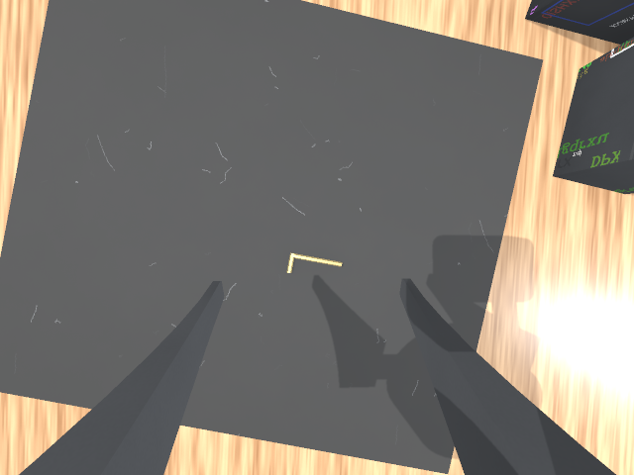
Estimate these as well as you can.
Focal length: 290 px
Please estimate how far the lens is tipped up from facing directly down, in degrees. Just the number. 3
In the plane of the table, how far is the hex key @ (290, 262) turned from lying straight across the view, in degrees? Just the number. 11
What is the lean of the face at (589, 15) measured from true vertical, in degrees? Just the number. 15
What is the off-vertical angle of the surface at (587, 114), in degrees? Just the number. 0
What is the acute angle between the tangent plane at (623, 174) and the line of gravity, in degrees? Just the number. 0
